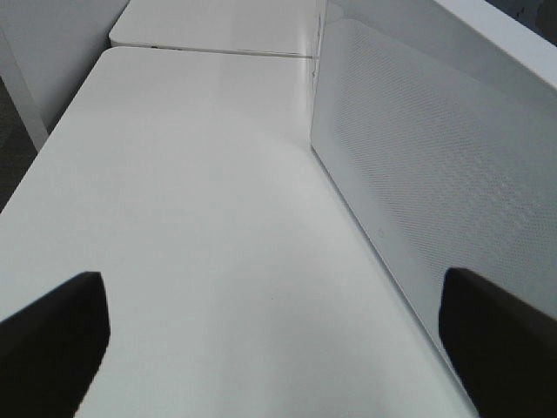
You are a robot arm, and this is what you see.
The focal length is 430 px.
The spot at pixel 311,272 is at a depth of 0.420 m.
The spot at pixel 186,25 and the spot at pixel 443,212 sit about 0.607 m from each other.
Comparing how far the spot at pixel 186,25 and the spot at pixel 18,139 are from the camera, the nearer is the spot at pixel 186,25.
